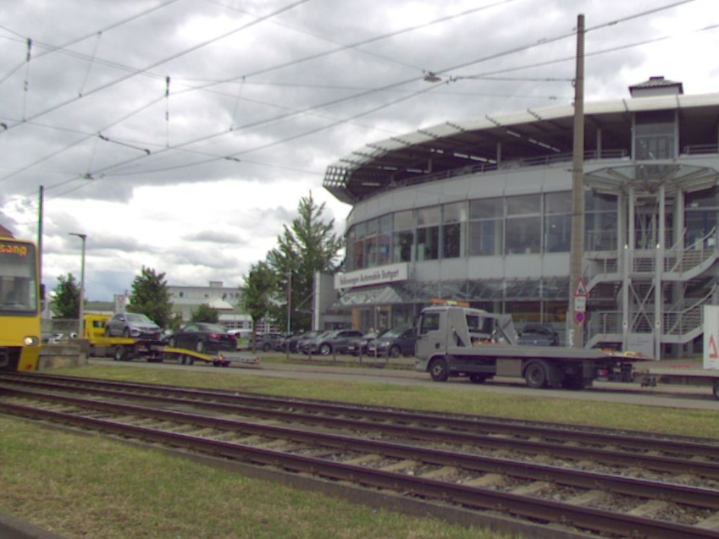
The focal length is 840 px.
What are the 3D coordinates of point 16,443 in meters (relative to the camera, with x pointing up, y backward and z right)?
(-2.18, -11.16, -4.34)

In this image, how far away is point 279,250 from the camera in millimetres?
77921

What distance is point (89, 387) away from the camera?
24.6 m

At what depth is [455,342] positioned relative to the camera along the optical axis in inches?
1120

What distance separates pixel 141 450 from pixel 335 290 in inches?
2329

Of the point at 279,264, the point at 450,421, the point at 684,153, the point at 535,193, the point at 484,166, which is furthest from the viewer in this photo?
the point at 279,264

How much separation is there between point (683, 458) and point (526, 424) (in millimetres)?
3484

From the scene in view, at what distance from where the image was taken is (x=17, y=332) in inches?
810

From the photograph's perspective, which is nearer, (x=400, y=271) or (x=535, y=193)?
(x=535, y=193)

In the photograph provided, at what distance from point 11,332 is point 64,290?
49945 millimetres

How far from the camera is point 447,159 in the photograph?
52.9 metres

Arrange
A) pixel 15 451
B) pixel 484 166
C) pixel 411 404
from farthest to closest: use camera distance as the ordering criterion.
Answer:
pixel 484 166, pixel 411 404, pixel 15 451

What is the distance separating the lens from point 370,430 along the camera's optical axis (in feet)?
42.4

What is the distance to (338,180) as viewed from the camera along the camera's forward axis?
61.6m

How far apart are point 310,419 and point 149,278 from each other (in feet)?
146

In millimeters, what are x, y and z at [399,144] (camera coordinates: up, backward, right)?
(7101, -49697, 2424)

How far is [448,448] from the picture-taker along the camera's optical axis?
11557 millimetres

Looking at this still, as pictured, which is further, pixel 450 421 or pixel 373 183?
pixel 373 183

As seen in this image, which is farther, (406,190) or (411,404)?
(406,190)

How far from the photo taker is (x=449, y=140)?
48130 millimetres

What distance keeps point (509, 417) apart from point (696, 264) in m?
29.2

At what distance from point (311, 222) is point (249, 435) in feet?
220

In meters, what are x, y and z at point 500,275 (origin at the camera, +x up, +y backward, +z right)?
(-0.31, -45.39, 7.70)
